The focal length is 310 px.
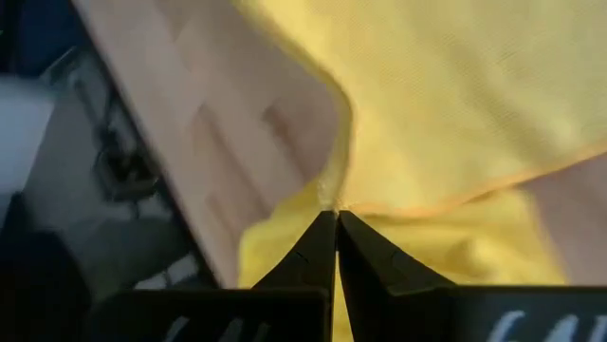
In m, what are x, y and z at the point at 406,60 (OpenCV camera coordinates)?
(0.057, -0.066, 0.181)

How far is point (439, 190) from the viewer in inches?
6.90

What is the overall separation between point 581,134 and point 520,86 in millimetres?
35

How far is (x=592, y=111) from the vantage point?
0.457 feet

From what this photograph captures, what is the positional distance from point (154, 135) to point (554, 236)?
34.2 cm

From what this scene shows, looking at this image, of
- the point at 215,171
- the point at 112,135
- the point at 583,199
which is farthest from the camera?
the point at 112,135

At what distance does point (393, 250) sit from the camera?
2.92 inches

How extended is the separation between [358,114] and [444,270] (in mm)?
102

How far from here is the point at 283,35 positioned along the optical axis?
0.725 feet

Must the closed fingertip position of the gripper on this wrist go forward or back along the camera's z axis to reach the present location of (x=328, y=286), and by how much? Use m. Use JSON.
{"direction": "back", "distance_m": 0.050}

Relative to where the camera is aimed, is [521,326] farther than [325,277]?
No

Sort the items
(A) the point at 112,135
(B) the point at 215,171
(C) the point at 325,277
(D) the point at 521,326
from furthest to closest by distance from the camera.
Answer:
(A) the point at 112,135, (B) the point at 215,171, (C) the point at 325,277, (D) the point at 521,326

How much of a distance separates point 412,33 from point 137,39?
0.962 feet

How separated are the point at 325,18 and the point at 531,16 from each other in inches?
4.57

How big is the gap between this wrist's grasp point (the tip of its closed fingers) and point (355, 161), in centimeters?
8.8

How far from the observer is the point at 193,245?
30.7cm

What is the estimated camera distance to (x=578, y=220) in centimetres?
14.5

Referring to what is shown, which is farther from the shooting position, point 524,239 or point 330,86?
point 330,86

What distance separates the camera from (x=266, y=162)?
245mm

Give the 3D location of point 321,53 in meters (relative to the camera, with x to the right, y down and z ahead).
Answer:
(0.008, -0.080, 0.207)

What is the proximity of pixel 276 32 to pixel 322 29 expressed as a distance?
0.04 metres

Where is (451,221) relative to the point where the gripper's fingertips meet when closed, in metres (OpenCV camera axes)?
(0.069, 0.009, 0.063)

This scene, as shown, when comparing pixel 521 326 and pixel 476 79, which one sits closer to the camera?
pixel 521 326

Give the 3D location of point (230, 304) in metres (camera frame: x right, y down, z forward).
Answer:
(-0.009, 0.015, 0.035)

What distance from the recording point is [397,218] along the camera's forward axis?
0.18 metres

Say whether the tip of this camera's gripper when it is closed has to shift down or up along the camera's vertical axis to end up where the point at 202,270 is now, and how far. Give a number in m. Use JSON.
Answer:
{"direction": "down", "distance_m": 0.078}

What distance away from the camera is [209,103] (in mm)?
276
